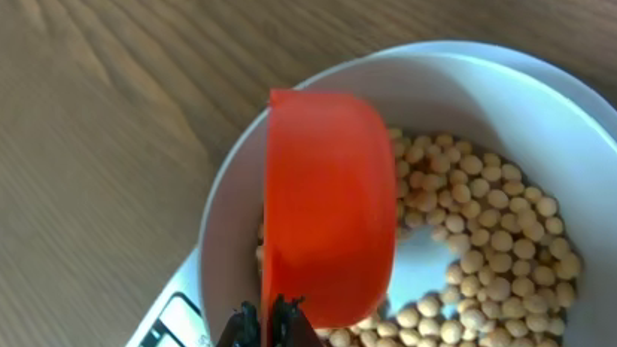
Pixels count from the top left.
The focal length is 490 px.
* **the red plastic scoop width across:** 29mm
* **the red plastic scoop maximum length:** 56mm
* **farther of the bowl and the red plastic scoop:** the bowl
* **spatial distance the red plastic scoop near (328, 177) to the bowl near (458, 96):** 72mm
